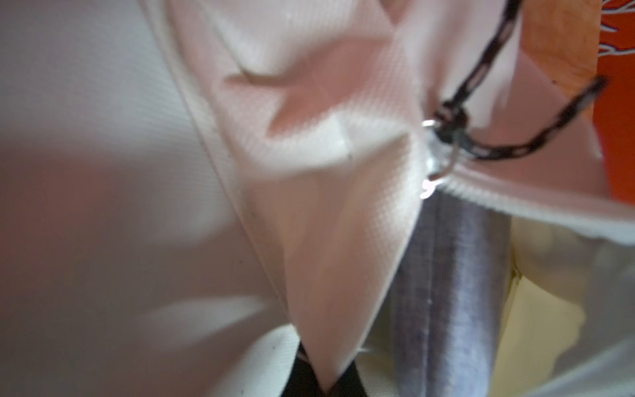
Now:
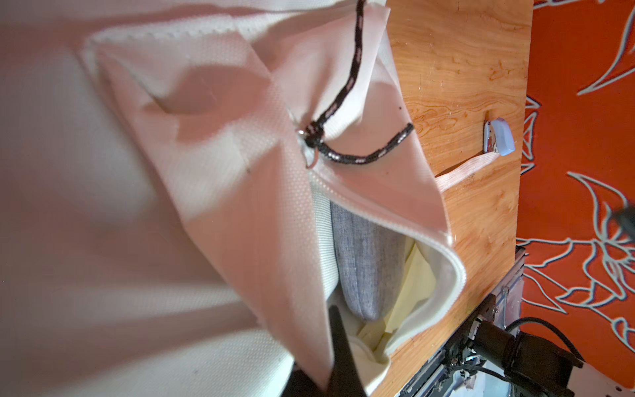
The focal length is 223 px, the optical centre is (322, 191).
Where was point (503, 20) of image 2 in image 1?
[573, 64]
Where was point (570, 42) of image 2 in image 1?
out of view
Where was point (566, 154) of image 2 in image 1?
out of view
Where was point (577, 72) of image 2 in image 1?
out of view
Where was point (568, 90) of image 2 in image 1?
out of view
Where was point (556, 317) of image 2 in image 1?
out of view
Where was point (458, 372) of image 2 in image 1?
out of view
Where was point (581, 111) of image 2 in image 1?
out of view
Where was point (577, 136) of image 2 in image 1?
out of view
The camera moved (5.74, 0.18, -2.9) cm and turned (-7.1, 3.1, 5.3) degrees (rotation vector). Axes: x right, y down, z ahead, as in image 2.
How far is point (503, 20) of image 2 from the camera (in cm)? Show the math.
In image 1: (573, 64)
Lens distortion: small, but non-square pixels can throw off triangulation
Estimated depth ≈ 38.4 cm
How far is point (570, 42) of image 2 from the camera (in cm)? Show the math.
In image 1: out of view, so can't triangulate
Estimated depth ≈ 47.1 cm
